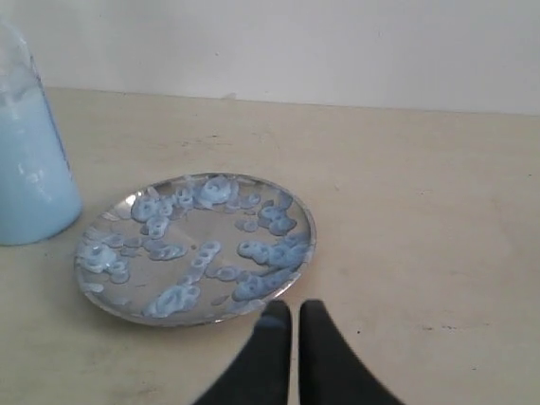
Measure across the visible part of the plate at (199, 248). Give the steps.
True size: about 19.1 cm
Opposite edges: (75, 264), (314, 234)
Apparent size = sqrt((314 - 75)^2 + (264 - 234)^2) = 241 px
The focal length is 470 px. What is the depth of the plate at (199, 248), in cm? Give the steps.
Depth = focal length * true size / apparent size = 470 * 19.1 / 241 = 37.2 cm
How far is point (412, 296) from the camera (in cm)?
35.4
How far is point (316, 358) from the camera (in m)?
0.088
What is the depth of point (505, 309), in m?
0.342
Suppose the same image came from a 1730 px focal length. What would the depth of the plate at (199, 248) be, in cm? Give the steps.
Depth = focal length * true size / apparent size = 1730 * 19.1 / 241 = 137.1 cm
